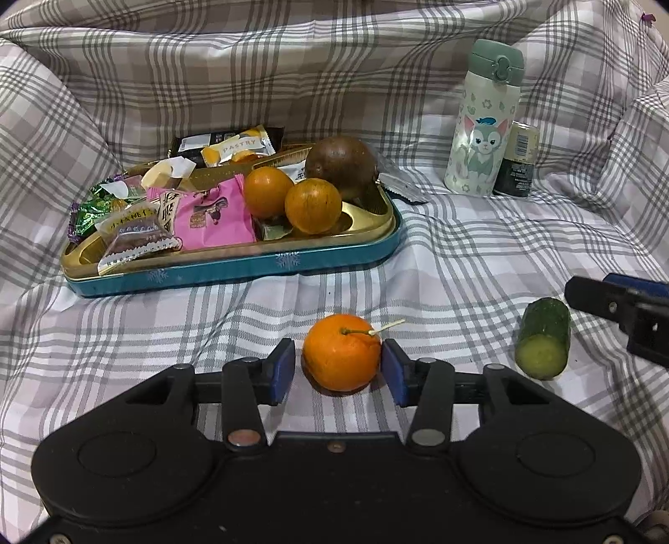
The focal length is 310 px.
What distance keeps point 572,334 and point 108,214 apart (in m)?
0.384

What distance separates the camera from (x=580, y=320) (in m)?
0.188

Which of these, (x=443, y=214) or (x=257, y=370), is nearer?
(x=257, y=370)

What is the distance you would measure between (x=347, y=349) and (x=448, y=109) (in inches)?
12.97

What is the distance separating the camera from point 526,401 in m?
0.074

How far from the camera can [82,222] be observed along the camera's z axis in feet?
0.690

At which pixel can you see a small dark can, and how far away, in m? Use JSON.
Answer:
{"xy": [517, 161], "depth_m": 0.314}

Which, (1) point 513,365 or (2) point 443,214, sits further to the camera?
(2) point 443,214

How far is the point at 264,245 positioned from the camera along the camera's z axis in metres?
0.205

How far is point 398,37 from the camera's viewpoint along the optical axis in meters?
0.250

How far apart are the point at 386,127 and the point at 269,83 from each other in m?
0.152

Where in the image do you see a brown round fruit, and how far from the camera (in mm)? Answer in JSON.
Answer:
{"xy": [341, 168], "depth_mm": 239}

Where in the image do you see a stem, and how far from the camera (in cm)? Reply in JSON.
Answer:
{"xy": [359, 331], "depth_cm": 14.9}

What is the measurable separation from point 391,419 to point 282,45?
32.3cm

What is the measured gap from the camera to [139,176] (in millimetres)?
272

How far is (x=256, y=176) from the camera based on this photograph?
20.3 centimetres

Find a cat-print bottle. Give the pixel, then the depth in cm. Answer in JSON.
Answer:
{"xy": [485, 121], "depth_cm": 27.2}

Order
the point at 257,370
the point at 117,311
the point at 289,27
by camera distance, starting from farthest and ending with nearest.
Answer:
the point at 289,27
the point at 117,311
the point at 257,370

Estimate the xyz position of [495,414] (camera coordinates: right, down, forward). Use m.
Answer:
(0.039, 0.035, 0.064)

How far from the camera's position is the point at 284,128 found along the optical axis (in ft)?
1.159

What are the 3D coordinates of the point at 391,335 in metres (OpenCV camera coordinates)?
(0.033, 0.038, 0.184)
